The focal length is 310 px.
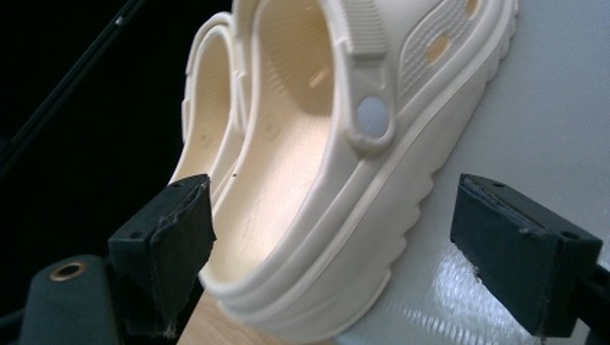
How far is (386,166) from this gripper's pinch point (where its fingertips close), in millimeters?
30

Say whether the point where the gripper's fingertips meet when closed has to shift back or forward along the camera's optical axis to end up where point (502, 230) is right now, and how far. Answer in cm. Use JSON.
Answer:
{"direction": "back", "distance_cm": 3.9}

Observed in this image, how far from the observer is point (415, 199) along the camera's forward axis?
141mm

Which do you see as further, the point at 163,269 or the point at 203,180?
the point at 203,180

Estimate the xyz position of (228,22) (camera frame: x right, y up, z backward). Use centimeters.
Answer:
(-4.9, 9.5, -19.8)

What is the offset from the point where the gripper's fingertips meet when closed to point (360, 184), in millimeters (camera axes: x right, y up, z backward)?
(13, 2, -9)

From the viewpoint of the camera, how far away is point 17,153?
0.85m

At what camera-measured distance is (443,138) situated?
146mm

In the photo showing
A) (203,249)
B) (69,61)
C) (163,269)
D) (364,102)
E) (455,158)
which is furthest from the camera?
(69,61)

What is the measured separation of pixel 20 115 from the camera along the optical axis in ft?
2.76

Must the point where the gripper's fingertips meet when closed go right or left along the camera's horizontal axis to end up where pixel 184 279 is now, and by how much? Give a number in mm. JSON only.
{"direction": "left", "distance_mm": 38}

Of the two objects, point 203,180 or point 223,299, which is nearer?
point 203,180

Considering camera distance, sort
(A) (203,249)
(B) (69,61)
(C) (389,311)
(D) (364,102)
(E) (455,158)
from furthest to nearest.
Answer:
(B) (69,61)
(E) (455,158)
(C) (389,311)
(D) (364,102)
(A) (203,249)

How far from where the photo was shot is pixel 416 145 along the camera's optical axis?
0.14 meters

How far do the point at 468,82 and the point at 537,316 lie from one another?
112 mm

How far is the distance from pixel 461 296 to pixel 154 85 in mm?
1098

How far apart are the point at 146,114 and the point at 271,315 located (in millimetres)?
1055

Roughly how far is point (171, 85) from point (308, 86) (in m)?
0.99

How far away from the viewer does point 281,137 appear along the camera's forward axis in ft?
0.63

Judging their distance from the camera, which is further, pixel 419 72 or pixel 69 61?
pixel 69 61

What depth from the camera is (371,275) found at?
13.2 cm

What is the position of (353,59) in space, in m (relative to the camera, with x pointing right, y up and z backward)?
(0.018, 0.041, -0.115)

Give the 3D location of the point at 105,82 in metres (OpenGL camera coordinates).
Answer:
(-0.600, 0.271, -0.938)

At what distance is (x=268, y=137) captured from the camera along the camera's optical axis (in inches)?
7.41

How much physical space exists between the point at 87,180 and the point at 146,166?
0.557ft

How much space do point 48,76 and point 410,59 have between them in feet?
3.53

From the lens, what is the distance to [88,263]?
0.205 feet
